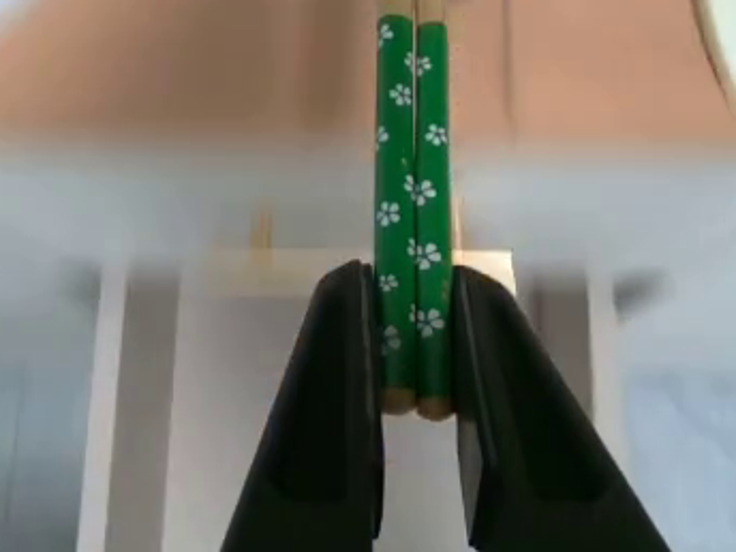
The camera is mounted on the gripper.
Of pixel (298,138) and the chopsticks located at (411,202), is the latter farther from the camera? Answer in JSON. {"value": false}
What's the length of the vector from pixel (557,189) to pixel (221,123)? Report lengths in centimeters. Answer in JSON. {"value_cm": 16.5}
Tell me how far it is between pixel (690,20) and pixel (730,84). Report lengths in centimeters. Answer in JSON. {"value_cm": 2.9}
